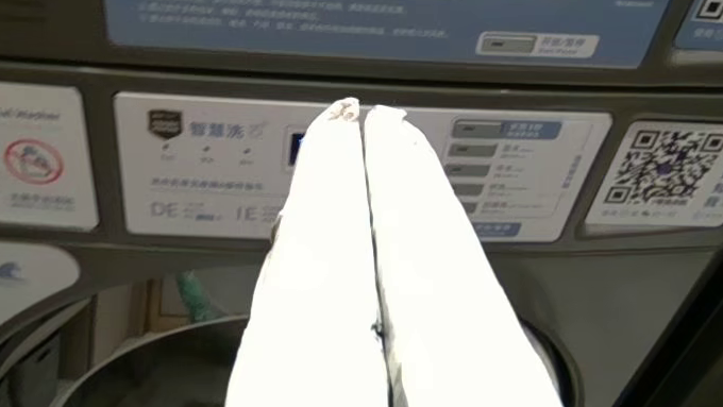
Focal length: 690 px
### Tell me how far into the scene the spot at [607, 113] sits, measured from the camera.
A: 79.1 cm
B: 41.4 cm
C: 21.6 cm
B

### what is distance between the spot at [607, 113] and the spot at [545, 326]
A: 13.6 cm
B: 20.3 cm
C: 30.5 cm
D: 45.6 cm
B

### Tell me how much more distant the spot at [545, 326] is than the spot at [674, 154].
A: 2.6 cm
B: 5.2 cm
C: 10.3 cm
C

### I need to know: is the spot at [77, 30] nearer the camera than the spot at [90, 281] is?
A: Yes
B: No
A

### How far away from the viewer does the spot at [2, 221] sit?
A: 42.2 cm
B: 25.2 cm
A

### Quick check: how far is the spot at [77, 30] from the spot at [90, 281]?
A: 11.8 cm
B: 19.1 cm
B

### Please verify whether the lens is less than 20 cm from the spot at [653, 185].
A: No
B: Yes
A

